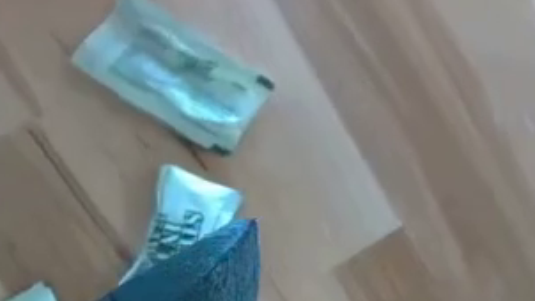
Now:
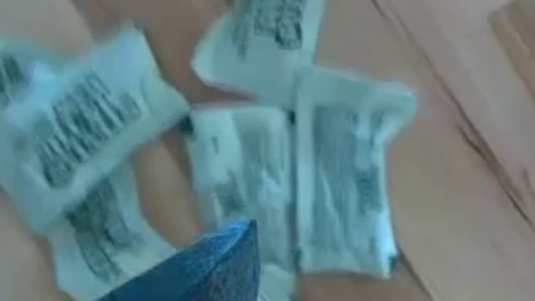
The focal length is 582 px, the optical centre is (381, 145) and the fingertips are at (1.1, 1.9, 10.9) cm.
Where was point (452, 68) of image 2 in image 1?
out of view
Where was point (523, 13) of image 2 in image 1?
[360, 266]
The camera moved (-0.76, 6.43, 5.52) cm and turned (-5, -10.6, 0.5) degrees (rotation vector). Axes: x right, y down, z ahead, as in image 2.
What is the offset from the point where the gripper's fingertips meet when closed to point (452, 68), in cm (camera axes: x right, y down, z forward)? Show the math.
In image 1: out of view, so can't triangulate
Estimated depth ≈ 16.8 cm
Right of the camera = (x - centre x) * depth / focal length = (452 - 381) * 16.8 / 582 = 2.0 cm
Down from the camera = (y - centre y) * depth / focal length = (68 - 145) * 16.8 / 582 = -2.2 cm
From the fingertips = (right, down, depth) - fingertips = (2.0, -2.2, 16.8) - (1.1, 1.9, 10.9) = (0.9, -4.1, 5.9) cm
Would closing now pinch that exact spot? no
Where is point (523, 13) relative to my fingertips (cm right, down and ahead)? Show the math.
In image 1: (360, 266)
Lens distortion: small
Without the rotation = (360, 266) rotated by (5, 10.6, -0.5) degrees = (469, 214)
Parallax in y = 214 - 13 = 201 px
Pixels from centre = 214 - 145 = 69 px
Depth = (focal length * move down - pixels from centre * move ahead) / parallax = (582 * 6.43 - 69 * 5.52) / 201 = (3742.26 - 380.88) / 201 = 3361.38 / 201 = 16.7 cm
Right of the camera = (x - centre x) * depth / focal length = (523 - 381) * 16.7 / 582 = 4.1 cm
Down from the camera = (y - centre y) * depth / focal length = (13 - 145) * 16.7 / 582 = -3.8 cm
From the fingertips = (right, down, depth) - fingertips = (4.1, -3.8, 16.7) - (1.1, 1.9, 10.9) = (3.0, -5.7, 5.8) cm
Would closing now pinch that exact spot? no
